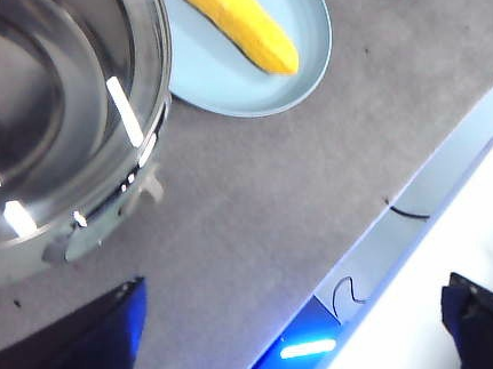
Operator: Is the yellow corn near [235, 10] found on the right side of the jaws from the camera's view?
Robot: no
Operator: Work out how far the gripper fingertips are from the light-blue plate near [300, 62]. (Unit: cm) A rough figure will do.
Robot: around 38 cm
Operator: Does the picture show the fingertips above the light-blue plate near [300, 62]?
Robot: no
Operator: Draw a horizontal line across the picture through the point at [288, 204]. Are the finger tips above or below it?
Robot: below
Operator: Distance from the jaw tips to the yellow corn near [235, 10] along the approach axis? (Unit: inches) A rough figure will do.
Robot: around 14 in
